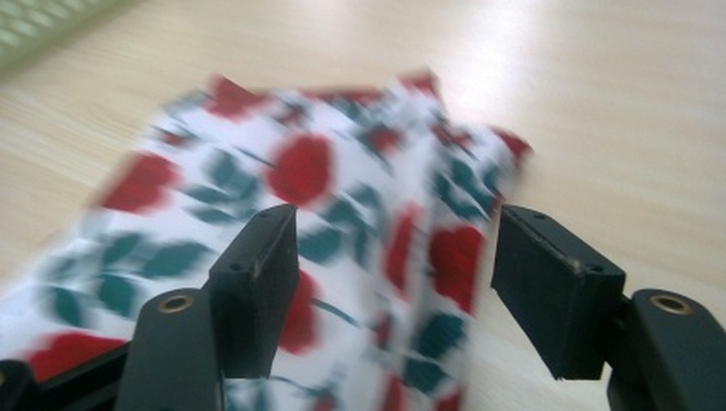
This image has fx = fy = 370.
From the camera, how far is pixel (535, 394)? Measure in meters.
0.131 m or so.
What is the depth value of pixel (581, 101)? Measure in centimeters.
22.5 cm, roughly.
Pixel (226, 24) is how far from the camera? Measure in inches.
It's 12.6 in away.
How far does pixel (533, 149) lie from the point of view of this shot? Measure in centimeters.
The camera is 20.3 cm from pixel (533, 149).
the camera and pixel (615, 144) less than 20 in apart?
Yes.
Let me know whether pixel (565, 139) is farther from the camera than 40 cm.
No.
